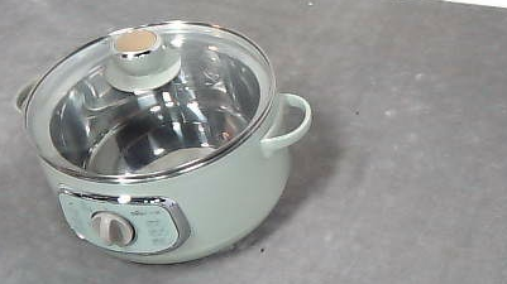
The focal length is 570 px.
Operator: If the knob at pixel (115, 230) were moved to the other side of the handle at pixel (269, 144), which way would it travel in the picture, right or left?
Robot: right
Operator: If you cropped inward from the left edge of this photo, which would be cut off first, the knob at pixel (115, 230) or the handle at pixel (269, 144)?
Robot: the knob
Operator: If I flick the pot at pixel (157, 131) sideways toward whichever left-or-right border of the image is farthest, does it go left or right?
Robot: right
